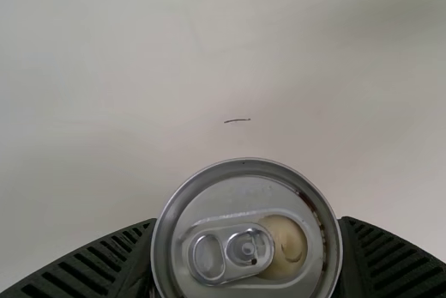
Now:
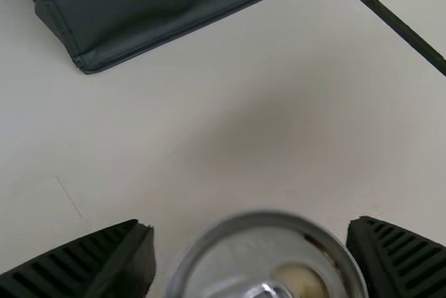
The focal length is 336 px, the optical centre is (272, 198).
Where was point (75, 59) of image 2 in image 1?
out of view
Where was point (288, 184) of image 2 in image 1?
[415, 67]
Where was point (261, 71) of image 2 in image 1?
out of view
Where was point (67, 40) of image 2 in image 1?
out of view
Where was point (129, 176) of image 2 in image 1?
[304, 20]
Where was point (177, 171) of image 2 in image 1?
[338, 29]
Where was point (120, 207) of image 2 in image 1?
[294, 39]
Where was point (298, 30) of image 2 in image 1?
out of view
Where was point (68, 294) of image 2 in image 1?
on the gripper
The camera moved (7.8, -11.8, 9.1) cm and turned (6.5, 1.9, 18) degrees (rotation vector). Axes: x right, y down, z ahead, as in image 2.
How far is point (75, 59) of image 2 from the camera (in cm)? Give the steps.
Same point in image 1: out of view, so can't triangulate
Estimated depth ≈ 27.6 cm
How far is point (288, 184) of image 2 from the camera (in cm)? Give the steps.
Same point in image 1: (415, 67)
Lens distortion: small
Without the rotation = (415, 67) rotated by (-6.5, -1.9, -18) degrees = (358, 76)
Shift in y = 76 - 184 = -108 px
Pixels from centre = 76 - 198 = -122 px
Depth = (focal length × move down - pixels from centre × move ahead) / shift = (336 × (-11.8) - (-122) × 9.1) / (-108) = (-3964.8 - (-1110.2)) / (-108) = -2854.6 / (-108) = 26.4 cm
